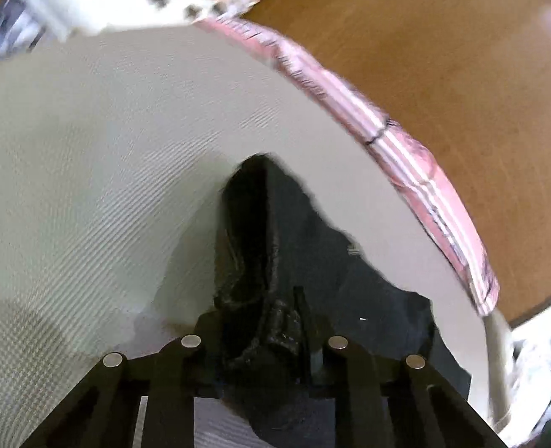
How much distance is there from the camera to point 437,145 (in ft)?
1.90

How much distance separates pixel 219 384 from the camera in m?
0.06

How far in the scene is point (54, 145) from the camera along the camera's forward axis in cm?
13.4

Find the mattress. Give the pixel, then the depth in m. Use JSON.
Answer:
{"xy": [72, 192], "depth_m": 0.133}

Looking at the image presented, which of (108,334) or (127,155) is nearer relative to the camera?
(108,334)

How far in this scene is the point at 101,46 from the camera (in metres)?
0.21

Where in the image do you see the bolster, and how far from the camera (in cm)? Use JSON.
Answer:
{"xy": [409, 154], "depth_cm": 46.7}

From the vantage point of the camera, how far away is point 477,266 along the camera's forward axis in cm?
53.9

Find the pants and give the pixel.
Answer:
(258, 243)

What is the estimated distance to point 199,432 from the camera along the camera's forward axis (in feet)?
0.36

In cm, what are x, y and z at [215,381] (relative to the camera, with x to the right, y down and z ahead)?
(-1.6, 4.4, 6.1)

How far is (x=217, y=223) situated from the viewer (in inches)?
7.80

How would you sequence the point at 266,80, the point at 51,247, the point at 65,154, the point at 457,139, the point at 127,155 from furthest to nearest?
the point at 457,139, the point at 266,80, the point at 127,155, the point at 65,154, the point at 51,247

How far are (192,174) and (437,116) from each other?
24.95 inches

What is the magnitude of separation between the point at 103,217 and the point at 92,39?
0.26 m

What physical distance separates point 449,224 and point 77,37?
75.2 cm

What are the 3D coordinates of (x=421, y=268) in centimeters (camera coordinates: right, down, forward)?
(26.5, 8.0, 41.2)

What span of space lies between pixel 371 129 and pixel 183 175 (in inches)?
15.53

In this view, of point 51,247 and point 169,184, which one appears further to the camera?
point 169,184

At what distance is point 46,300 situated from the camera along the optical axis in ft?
0.32
